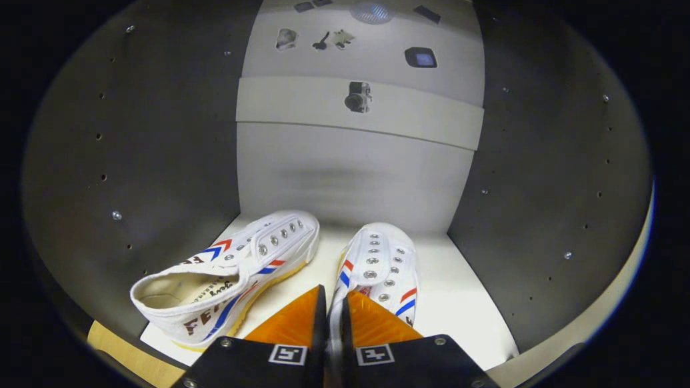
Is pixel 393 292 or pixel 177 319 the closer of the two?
pixel 177 319

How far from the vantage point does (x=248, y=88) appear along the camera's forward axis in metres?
0.233

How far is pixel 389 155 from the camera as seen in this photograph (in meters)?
0.269

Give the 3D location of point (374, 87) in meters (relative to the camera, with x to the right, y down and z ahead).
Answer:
(0.037, -0.149, 0.235)

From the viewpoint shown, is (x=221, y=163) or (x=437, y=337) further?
(x=221, y=163)

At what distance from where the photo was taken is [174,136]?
0.472 feet

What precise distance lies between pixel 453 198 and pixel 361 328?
260 millimetres

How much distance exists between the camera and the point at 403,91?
23.5 cm

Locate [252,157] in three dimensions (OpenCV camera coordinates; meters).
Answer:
(-0.124, -0.057, 0.273)

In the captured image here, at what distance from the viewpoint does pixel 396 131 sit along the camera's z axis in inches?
10.09

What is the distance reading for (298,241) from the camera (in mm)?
199

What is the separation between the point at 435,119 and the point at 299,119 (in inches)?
6.73

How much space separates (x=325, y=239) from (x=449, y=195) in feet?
0.618

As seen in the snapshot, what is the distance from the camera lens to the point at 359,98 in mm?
241

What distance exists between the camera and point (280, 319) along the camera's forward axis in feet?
0.316

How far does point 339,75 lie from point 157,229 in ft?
0.893

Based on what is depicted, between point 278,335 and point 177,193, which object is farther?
point 177,193

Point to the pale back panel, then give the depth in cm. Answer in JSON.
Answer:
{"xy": [351, 177], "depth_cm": 28.3}
